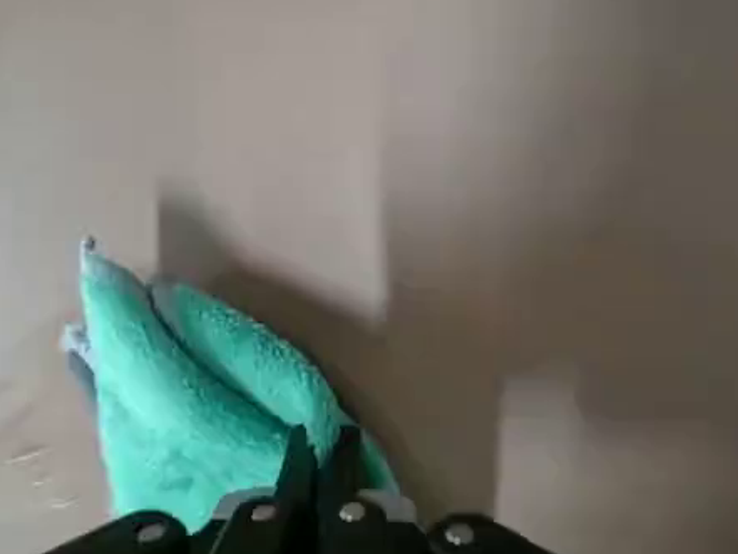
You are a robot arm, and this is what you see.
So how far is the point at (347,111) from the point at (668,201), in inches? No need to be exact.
Roughly 3 in.
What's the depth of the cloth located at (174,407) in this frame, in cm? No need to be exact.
Depth: 16 cm.
